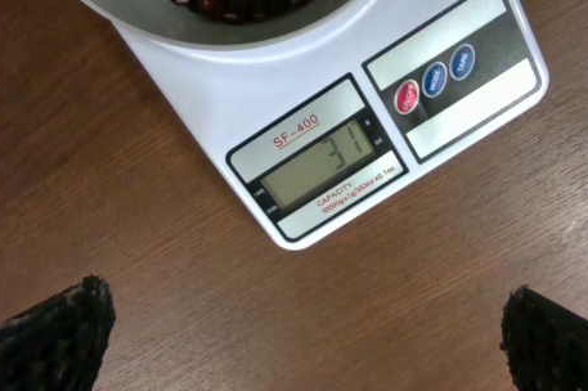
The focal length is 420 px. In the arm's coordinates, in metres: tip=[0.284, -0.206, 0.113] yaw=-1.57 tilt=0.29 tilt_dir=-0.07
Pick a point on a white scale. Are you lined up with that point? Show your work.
White scale: at (324, 118)
Going straight down, the gripper lands at: (308, 194)
Gap right in the image ≈ 0.007 m
Gap up in the image ≈ 0.036 m
Image right, in the arm's axes = (cos(yaw), sin(yaw)) = (cos(-1.57), sin(-1.57)) = (0.001, -1.000)
Image up, in the arm's axes = (-sin(yaw), cos(yaw)) = (1.000, 0.001)
Move = gap right × image right + gap up × image up = 0.007 × (0.001, -1.000) + 0.036 × (1.000, 0.001) = (0.036, -0.007) m
New position = tip + move = (0.284, -0.206) + (0.036, -0.007) = (0.320, -0.213) m
Distance to move = √(0.036² + (-0.007)²) = 0.037 m
Lined up (within 0.02 m)? 0.037 ≥ 0.02, so no
